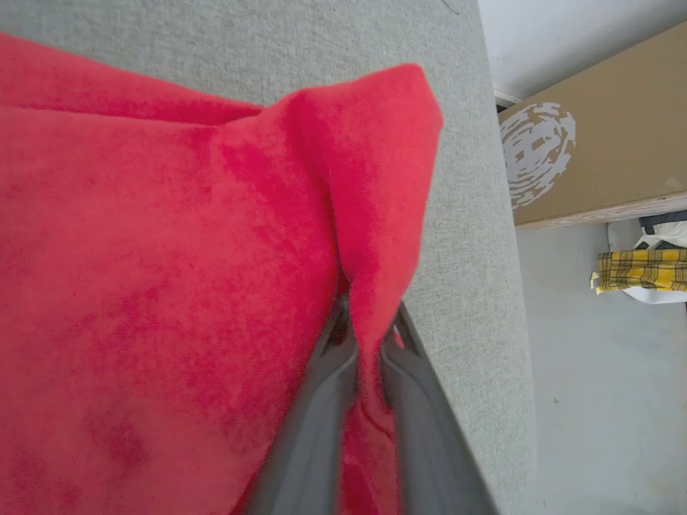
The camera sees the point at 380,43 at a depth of 177mm.
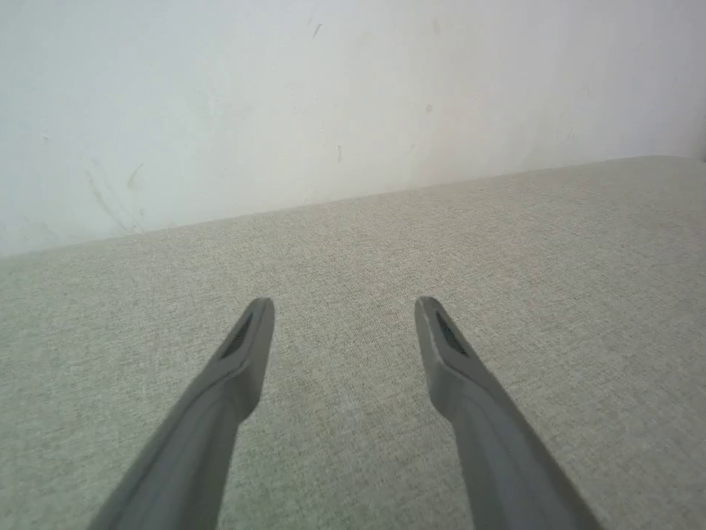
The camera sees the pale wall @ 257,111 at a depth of 380mm.
